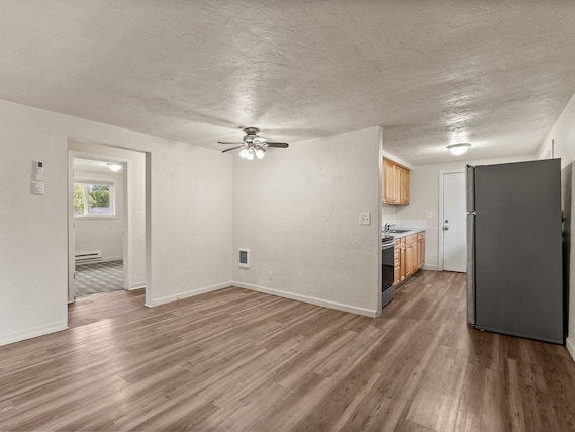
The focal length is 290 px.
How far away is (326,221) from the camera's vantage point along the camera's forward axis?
426 centimetres

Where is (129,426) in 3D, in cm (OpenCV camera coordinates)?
(-98, 130, 178)

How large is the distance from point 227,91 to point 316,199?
2.17m

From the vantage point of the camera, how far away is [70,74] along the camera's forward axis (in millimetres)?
2269

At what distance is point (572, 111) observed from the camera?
2894mm

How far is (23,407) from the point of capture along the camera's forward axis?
6.32ft

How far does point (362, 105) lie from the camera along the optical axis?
305 centimetres

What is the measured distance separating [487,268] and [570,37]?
235 centimetres

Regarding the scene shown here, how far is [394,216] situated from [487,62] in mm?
5248

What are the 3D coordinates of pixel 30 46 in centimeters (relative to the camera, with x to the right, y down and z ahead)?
(-169, -112, 186)

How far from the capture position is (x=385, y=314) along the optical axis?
395 cm

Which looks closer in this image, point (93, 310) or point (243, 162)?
point (93, 310)

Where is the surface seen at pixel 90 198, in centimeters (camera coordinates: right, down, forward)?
(-561, -49, 810)

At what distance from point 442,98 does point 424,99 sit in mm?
153

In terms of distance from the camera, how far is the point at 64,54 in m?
1.97

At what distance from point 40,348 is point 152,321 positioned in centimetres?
108

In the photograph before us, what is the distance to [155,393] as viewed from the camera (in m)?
2.12

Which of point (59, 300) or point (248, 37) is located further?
point (59, 300)

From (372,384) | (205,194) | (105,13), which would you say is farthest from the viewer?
(205,194)

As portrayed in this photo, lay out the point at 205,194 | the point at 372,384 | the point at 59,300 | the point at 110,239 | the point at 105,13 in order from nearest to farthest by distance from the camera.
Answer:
the point at 105,13 < the point at 372,384 < the point at 59,300 < the point at 205,194 < the point at 110,239

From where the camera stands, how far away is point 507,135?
4259 mm

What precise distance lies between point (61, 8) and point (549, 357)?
4509 mm
